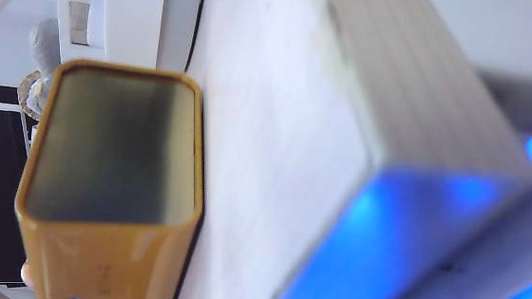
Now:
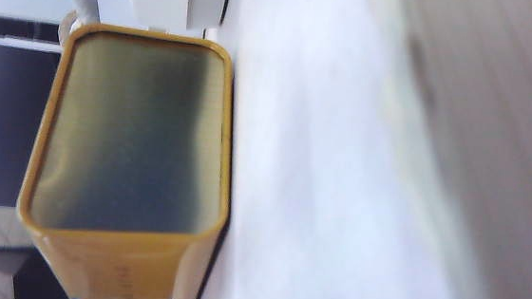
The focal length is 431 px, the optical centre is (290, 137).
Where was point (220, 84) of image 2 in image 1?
[190, 109]
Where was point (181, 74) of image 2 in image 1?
[156, 100]
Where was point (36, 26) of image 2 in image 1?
out of view
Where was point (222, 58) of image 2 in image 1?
[192, 87]
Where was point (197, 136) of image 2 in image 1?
[170, 149]
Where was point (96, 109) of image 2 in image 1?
[82, 127]
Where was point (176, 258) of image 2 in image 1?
[153, 254]
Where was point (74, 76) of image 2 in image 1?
[62, 100]
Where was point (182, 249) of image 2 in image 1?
[161, 241]
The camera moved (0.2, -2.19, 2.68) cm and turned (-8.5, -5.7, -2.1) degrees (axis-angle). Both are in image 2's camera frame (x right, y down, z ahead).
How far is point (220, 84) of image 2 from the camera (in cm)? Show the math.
Same point in image 1: (190, 109)
Lens distortion: small
Corrected for the turn = (190, 109) rotated by (8.5, 5.7, 2.1) degrees = (235, 42)
Parallax in y = 42 - 84 = -42 px
Pixels from centre = 42 - 137 = -95 px
Depth = (focal length × move down - pixels from centre × move ahead) / parallax = (431 × (-2.19) - (-95) × 2.68) / (-42) = (-943.89 - (-254.6)) / (-42) = -689.29 / (-42) = 16.4 cm
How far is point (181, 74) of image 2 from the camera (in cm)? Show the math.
Same point in image 1: (156, 100)
Lens distortion: small
Corrected for the turn = (156, 100) rotated by (8.5, 5.7, 2.1) degrees = (202, 32)
Parallax in y = 32 - 74 = -42 px
Pixels from centre = 32 - 137 = -105 px
Depth = (focal length × move down - pixels from centre × move ahead) / parallax = (431 × (-2.19) - (-105) × 2.68) / (-42) = (-943.89 - (-281.4)) / (-42) = -662.49 / (-42) = 15.8 cm
